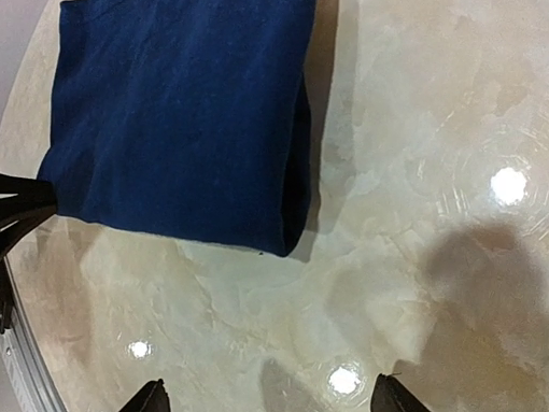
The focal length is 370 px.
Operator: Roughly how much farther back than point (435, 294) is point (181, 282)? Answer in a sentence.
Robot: The depth of point (181, 282) minus the depth of point (435, 294) comes out to 6.5 cm.
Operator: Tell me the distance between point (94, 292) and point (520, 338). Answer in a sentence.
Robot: Measured in 3D, the distance from point (94, 292) to point (520, 338) is 23.9 cm.
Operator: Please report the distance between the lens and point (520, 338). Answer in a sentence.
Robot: From where the picture was taken, point (520, 338) is about 9.2 cm away.
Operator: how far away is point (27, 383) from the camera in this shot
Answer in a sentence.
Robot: The distance between the camera and point (27, 383) comes out to 30.6 cm.
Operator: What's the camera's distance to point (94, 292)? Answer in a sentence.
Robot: The distance between the lens and point (94, 292) is 22.4 cm.
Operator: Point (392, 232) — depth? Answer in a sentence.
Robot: Point (392, 232) lies at roughly 12.0 cm from the camera.
